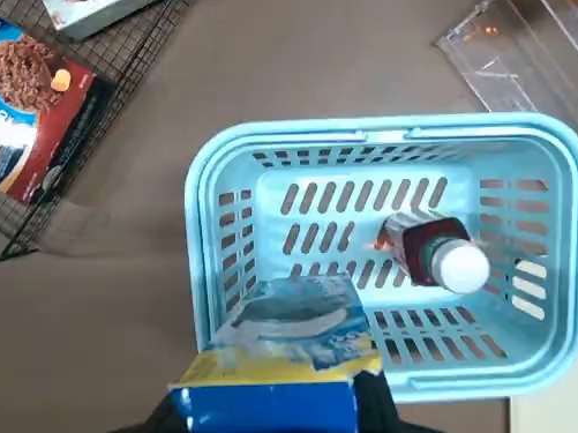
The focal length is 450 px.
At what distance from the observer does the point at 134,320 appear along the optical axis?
1.814 feet

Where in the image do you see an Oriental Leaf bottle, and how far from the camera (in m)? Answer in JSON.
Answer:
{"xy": [430, 252], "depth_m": 0.354}

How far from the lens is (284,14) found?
51.2 cm

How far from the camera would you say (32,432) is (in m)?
0.572

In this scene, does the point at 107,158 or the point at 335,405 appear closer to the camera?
the point at 335,405

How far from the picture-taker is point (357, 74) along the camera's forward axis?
0.514 m

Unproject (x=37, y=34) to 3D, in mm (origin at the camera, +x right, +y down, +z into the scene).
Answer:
(-279, -202, 521)

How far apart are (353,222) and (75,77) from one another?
0.331 metres

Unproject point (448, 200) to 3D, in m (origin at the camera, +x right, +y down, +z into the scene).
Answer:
(0.187, -0.019, 0.518)

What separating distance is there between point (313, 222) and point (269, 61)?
0.189 meters

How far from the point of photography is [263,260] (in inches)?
20.80

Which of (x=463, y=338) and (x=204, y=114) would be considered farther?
(x=204, y=114)

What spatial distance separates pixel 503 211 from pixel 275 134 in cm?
25.7

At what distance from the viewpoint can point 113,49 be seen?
0.519 m

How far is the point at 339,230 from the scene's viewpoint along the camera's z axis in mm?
527

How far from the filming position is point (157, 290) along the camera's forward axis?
21.57 inches

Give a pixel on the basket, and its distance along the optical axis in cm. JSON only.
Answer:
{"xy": [557, 240], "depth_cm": 36.0}

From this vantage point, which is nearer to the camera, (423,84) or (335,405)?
(335,405)

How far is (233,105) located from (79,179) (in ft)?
0.665
